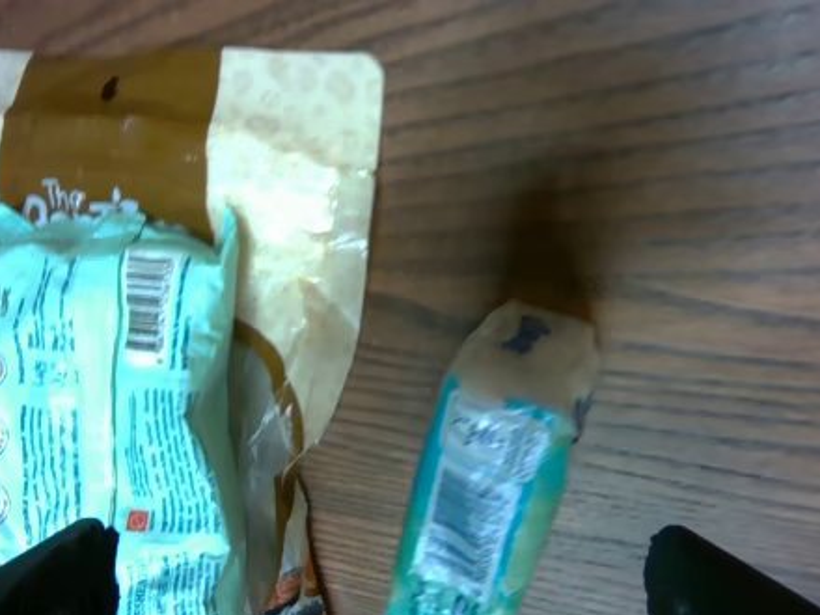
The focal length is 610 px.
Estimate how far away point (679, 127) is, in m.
0.128
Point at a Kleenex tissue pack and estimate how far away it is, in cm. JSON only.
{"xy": [487, 489], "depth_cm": 11.0}
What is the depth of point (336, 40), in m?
0.148
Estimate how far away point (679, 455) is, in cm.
15.1
